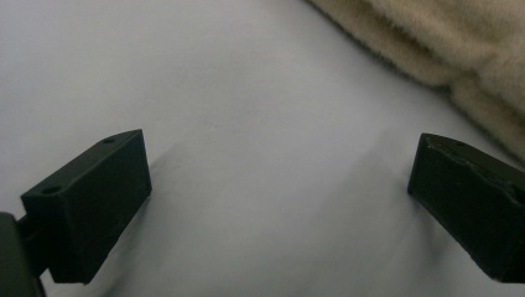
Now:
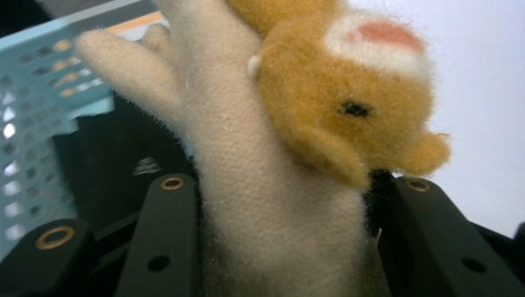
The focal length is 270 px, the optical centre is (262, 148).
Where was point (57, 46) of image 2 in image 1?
out of view
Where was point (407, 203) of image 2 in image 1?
on the gripper
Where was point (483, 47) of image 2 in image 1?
out of view
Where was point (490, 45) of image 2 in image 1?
out of view
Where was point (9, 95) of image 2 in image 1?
out of view
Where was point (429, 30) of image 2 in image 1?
out of view
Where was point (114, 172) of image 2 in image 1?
out of view
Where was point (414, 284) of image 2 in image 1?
on the gripper
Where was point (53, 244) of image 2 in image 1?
on the gripper
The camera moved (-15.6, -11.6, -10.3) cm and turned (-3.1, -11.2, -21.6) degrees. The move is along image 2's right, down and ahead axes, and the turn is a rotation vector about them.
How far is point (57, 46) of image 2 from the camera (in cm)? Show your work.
In image 1: out of view, so can't triangulate
Depth: about 21.7 cm
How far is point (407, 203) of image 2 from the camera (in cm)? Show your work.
In image 1: it moves with the camera, so can't triangulate
Depth: about 6.8 cm
